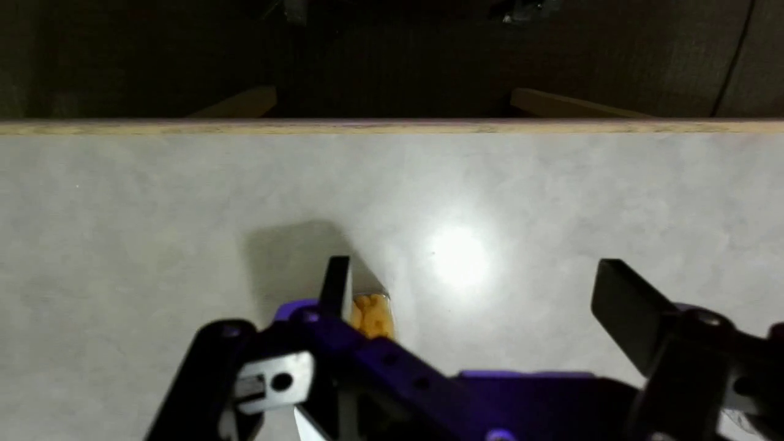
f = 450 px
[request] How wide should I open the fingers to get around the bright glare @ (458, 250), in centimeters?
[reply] I'd put it at 6.1 cm.
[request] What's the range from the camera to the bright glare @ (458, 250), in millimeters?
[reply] Maybe 521 mm.
